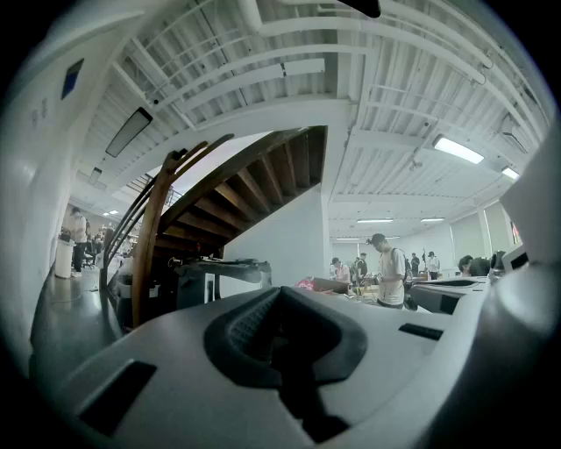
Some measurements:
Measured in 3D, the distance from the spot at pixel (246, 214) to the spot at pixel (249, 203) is 17.8 centimeters.
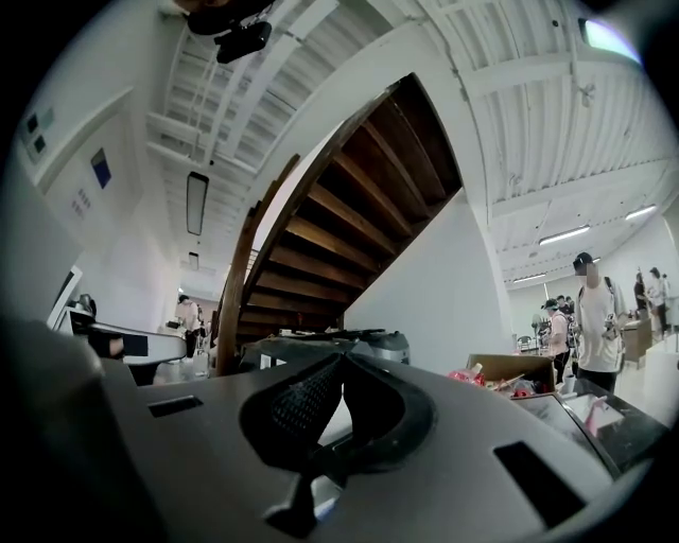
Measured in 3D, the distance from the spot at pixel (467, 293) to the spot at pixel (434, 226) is 85.0 centimeters.
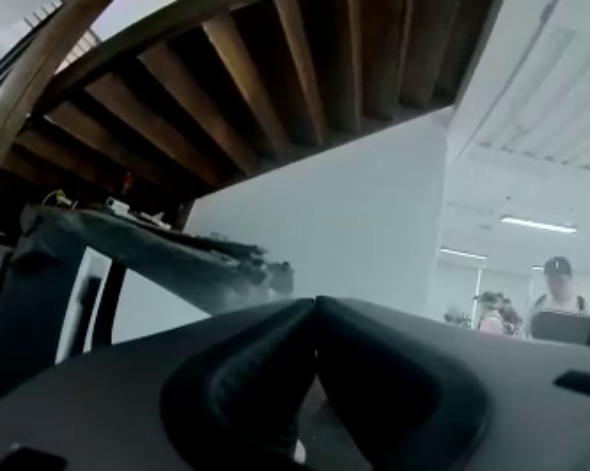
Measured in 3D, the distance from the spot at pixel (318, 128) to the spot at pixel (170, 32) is 116.1 centimeters.
